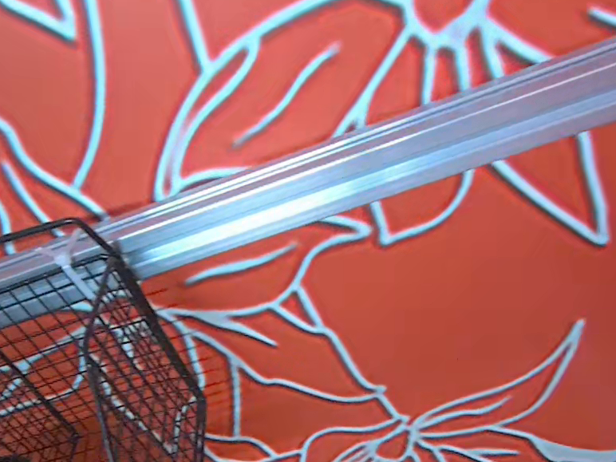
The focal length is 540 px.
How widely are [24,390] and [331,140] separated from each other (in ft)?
1.01

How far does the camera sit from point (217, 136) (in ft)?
1.05

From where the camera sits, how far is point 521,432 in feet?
1.50

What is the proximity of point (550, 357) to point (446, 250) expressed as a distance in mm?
135

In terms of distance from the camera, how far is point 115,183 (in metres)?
0.33

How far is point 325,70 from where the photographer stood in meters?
0.31

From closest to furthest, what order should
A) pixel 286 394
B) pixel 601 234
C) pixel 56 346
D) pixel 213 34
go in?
pixel 213 34 → pixel 601 234 → pixel 56 346 → pixel 286 394

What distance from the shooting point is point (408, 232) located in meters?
0.36

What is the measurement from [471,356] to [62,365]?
32.0 centimetres

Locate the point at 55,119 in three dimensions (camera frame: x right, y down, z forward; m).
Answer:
(-0.143, -0.056, 0.314)

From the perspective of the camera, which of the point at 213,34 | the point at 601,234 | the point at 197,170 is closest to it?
the point at 213,34

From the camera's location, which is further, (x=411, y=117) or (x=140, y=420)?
(x=140, y=420)

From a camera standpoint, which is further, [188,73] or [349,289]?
[349,289]

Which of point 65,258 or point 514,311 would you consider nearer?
point 65,258

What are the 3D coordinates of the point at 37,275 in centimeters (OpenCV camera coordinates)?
(-16.3, 2.7, 32.0)

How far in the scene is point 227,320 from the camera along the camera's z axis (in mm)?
388

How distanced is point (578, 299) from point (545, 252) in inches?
2.08

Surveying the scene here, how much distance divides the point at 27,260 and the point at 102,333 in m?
0.07

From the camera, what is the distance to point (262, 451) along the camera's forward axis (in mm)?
460

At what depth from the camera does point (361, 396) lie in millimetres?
430

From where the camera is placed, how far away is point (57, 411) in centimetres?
42.8

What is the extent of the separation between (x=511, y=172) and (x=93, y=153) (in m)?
0.25

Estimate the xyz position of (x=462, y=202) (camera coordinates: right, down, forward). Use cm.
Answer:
(9.8, -1.5, 34.9)
